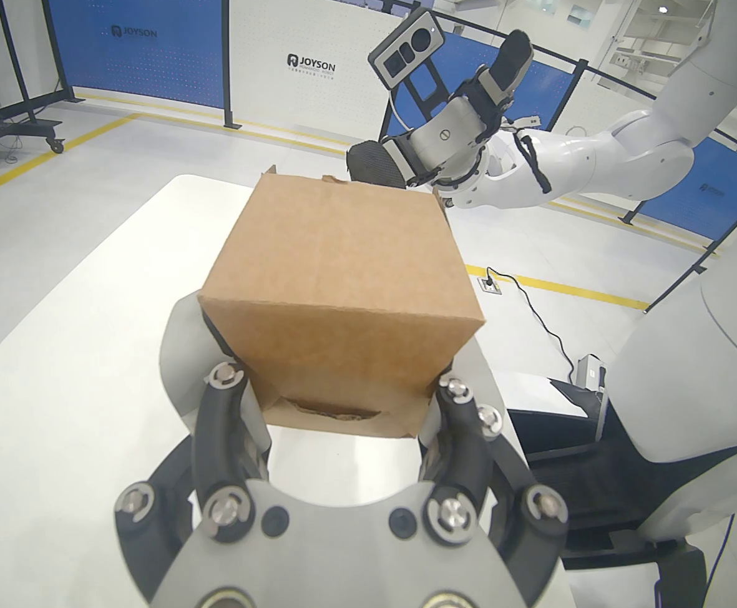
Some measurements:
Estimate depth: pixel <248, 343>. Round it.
4 in
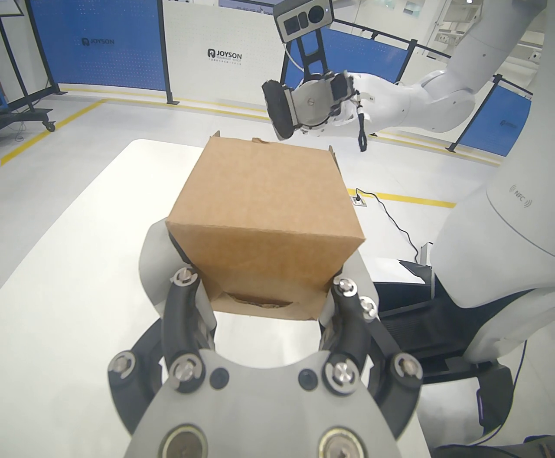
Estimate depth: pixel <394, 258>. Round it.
53 in
